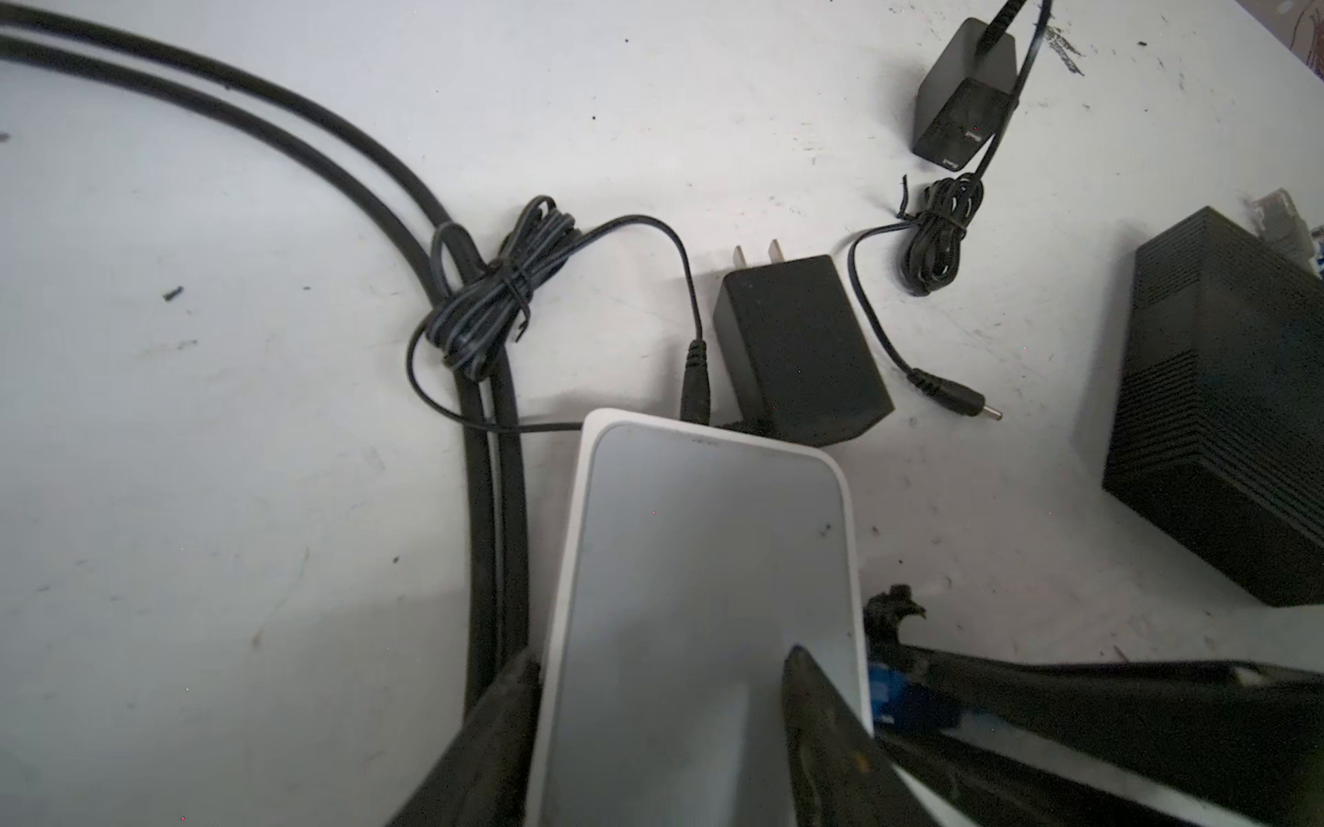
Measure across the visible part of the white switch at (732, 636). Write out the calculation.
Physical span ≈ 7.0 cm
Edges: (550, 615), (865, 652)
Span in pixels = √((865 − 550)² + (652 − 615)²) = 317 px
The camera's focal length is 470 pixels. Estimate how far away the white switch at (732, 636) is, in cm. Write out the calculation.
Distance = focal length × physical span / span in pixels = 470 × 7.0 / 317 = 10.4 cm
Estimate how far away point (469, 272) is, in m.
0.141
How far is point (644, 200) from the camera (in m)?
0.172
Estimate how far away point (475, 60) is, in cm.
18.3
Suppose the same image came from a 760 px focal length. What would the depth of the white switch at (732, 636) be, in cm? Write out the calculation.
Distance = focal length × physical span / span in pixels = 760 × 7.0 / 317 = 16.8 cm
